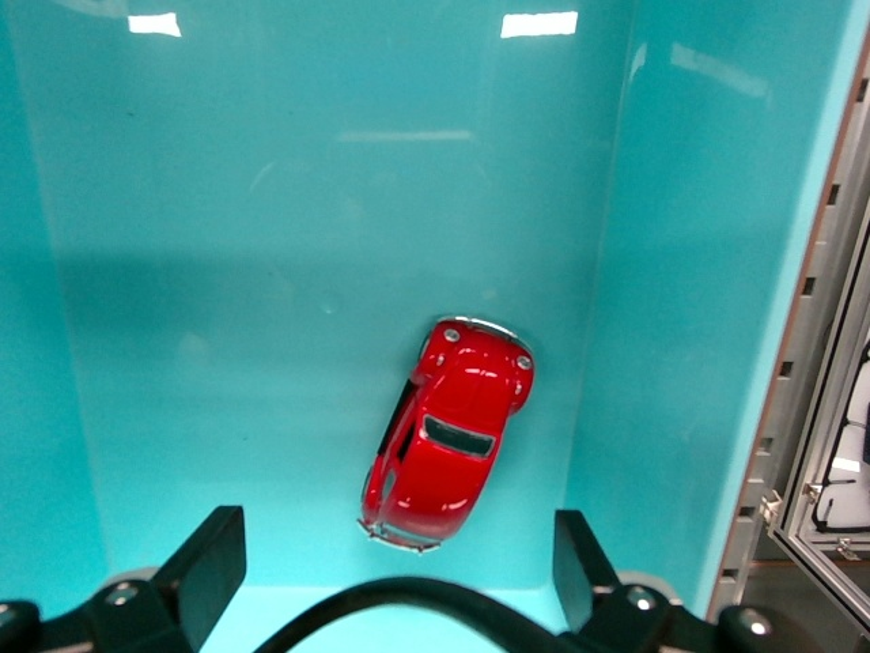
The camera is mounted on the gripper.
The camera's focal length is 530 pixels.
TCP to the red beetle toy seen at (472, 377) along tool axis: 5cm.
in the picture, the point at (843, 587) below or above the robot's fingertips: Below.
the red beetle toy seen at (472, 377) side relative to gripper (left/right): Right.
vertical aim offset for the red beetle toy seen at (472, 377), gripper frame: 3cm up.
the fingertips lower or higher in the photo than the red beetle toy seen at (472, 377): Lower.
